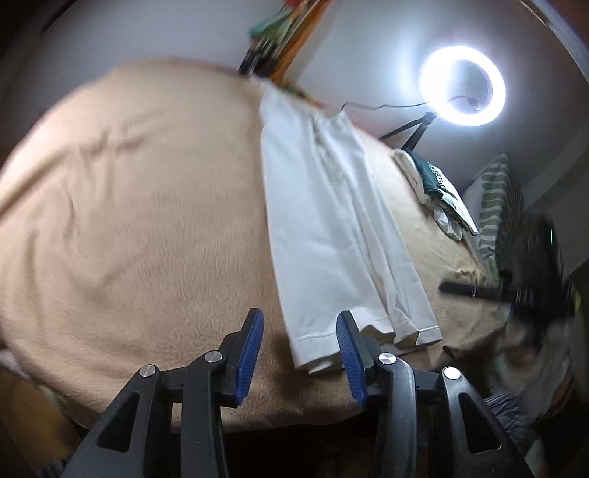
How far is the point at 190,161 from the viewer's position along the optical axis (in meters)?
0.184

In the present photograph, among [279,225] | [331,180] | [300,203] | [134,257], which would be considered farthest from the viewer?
[331,180]

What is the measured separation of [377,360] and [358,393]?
0.58 inches

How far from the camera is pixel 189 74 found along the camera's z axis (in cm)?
28.9

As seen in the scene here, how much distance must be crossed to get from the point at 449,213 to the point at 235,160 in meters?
0.539

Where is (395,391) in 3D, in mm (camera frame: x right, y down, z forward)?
(31, 43, 57)

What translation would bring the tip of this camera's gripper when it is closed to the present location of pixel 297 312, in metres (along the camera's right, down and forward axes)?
(0.001, 0.005, 0.021)

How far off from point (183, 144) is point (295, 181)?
128mm

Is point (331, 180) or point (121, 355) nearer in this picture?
point (121, 355)

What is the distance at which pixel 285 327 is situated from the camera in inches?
5.57

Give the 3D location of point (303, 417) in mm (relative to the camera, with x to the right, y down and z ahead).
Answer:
(4, 108, 122)

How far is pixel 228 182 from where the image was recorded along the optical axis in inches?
7.58

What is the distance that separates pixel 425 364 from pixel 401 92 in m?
0.702

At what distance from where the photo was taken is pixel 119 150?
0.146 m

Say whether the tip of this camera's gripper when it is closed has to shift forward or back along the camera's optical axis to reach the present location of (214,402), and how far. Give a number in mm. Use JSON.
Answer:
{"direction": "back", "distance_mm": 75}

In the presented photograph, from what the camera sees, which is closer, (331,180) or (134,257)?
(134,257)

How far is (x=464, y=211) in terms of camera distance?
54.1cm

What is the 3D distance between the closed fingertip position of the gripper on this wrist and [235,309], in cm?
4.1

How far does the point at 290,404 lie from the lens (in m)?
0.123

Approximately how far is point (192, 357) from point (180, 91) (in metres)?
0.357

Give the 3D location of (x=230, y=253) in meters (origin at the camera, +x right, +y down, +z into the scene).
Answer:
(-0.048, -0.001, 0.158)

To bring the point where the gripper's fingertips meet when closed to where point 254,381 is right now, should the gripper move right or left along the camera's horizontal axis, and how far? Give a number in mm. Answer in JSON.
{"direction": "left", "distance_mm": 26}

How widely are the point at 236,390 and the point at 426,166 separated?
0.667 meters

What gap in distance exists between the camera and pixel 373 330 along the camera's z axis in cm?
17.1

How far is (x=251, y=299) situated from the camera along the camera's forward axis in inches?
5.84

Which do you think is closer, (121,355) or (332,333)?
(121,355)

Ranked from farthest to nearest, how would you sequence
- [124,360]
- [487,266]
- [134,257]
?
1. [487,266]
2. [134,257]
3. [124,360]
